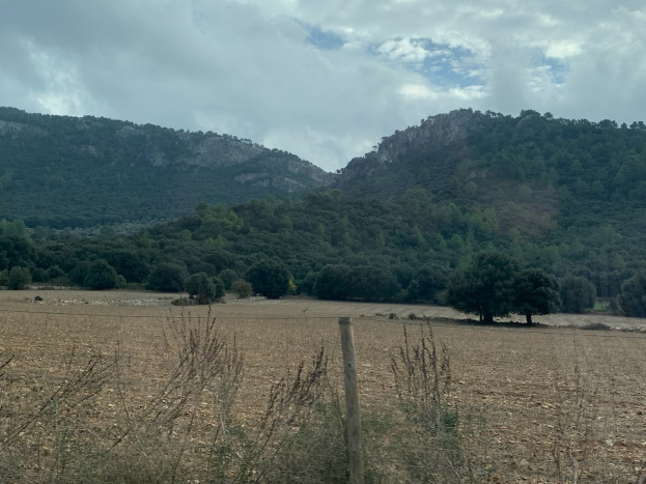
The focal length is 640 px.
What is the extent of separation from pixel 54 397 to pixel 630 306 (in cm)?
5084

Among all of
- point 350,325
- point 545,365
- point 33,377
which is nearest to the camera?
point 350,325

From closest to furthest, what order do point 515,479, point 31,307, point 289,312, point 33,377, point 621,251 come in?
point 515,479 → point 33,377 → point 31,307 → point 289,312 → point 621,251

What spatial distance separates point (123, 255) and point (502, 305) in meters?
48.3

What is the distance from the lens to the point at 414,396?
4.96 m

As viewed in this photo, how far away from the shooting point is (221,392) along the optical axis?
5.53 metres

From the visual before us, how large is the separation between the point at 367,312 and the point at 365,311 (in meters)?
1.22

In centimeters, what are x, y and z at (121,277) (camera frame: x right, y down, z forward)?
(-2378, 417, 7557)

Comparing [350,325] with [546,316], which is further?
[546,316]

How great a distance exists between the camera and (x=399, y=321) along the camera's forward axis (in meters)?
44.6

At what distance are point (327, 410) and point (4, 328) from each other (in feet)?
82.7

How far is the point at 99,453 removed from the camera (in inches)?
202

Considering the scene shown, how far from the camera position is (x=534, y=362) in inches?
935

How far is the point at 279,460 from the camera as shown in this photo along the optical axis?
473 cm

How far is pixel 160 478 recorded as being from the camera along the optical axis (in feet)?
15.8

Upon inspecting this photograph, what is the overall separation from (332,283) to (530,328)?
1166 inches

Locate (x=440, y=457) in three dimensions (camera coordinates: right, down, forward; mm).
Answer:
(794, 1463, 4425)

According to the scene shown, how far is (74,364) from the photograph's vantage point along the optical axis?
15.3 meters

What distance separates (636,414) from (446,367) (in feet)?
24.1

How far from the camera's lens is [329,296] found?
74819mm

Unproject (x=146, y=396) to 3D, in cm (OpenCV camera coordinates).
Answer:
(-302, 265, 1105)

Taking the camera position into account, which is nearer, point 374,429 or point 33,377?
point 374,429

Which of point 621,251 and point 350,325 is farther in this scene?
point 621,251
